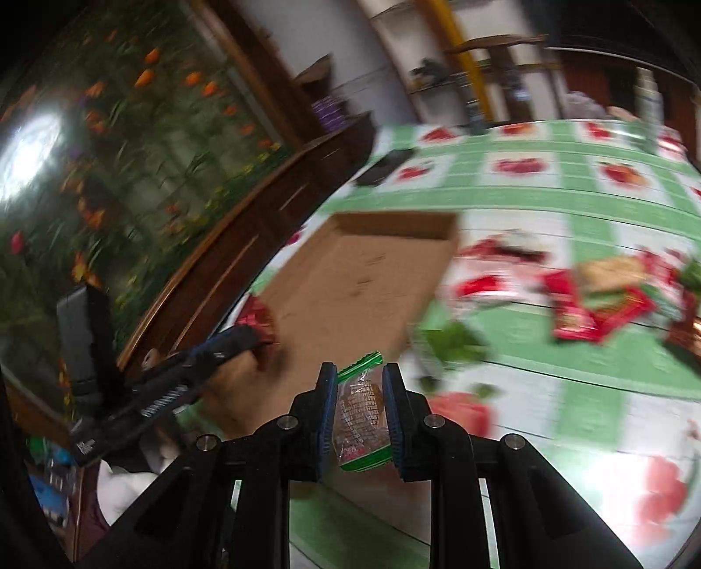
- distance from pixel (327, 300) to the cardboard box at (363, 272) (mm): 55
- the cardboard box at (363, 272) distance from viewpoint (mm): 318
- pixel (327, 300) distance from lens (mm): 314
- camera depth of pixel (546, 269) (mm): 208
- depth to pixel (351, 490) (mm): 166
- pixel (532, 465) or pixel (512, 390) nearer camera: pixel (532, 465)
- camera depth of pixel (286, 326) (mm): 318
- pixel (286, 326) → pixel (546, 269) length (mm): 292
